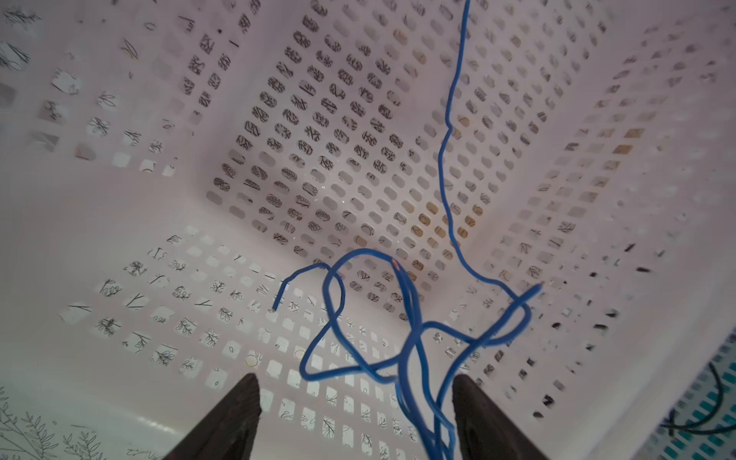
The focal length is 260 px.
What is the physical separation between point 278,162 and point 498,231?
0.529 ft

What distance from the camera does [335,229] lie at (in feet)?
0.594

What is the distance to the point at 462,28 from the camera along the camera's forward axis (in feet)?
0.537

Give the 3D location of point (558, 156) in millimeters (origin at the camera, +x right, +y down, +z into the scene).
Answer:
(140, -55, 178)

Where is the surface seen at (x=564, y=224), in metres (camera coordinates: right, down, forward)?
(0.127, -0.010, 0.157)

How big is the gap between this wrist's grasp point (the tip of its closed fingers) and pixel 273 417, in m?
0.036

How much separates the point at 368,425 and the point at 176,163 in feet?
0.552

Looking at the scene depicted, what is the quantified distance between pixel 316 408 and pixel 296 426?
1.3cm

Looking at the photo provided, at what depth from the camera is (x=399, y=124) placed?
173mm

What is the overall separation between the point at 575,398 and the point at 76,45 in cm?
23.5

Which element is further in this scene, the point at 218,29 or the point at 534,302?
the point at 534,302

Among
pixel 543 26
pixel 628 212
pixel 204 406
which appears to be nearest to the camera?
pixel 204 406

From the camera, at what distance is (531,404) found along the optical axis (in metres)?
0.131

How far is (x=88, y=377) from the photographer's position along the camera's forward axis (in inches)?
3.07

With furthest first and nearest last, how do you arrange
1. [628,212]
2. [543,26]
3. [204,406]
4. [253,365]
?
[543,26]
[628,212]
[253,365]
[204,406]

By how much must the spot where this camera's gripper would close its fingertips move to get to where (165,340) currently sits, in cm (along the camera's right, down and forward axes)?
(-7.2, -1.6, 0.3)

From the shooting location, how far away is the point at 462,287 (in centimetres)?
19.2

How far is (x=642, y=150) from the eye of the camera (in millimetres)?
142

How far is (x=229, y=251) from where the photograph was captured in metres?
0.152

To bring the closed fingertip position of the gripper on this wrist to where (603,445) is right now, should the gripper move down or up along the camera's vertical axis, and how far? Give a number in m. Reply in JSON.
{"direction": "down", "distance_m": 0.034}

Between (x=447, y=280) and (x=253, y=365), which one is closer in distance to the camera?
(x=253, y=365)

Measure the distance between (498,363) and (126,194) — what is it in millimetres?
214

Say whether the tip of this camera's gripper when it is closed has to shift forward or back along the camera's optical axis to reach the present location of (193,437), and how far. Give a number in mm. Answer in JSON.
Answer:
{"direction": "back", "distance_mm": 28}

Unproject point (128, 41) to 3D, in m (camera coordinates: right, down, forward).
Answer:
(-0.085, -0.070, 0.096)

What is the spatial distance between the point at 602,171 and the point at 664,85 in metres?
0.054

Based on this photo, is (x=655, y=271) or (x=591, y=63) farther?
(x=591, y=63)

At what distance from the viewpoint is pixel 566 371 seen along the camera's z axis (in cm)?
12.7
